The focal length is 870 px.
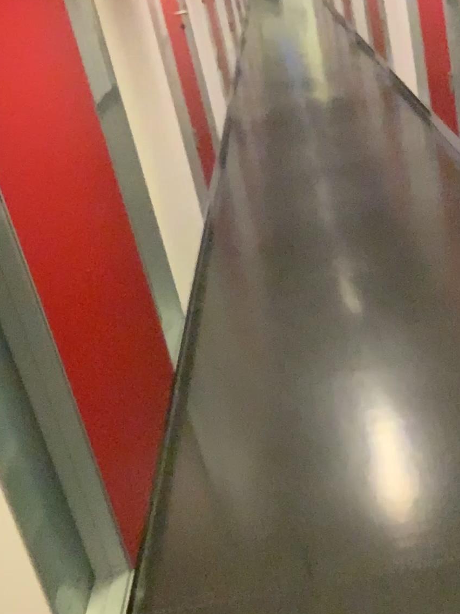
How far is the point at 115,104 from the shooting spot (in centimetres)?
318

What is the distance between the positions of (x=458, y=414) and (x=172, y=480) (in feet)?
2.87

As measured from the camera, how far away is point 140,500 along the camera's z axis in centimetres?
238

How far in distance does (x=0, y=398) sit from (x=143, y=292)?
4.23 ft

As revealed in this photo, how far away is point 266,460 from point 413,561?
662mm

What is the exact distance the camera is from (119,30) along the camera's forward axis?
359 cm

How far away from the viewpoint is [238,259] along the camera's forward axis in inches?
167

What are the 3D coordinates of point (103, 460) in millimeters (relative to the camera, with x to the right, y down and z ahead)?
(-313, 378, 2179)

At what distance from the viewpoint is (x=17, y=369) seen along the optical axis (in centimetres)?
193

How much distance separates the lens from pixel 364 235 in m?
4.19

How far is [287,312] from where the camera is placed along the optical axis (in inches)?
139

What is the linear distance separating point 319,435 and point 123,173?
3.89 ft

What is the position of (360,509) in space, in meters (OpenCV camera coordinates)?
(0.34, 0.53, 2.27)

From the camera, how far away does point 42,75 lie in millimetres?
2287

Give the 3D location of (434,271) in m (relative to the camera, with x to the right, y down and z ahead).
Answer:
(0.85, -0.15, 3.59)

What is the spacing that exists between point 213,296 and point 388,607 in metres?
2.12

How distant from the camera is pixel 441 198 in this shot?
176 inches
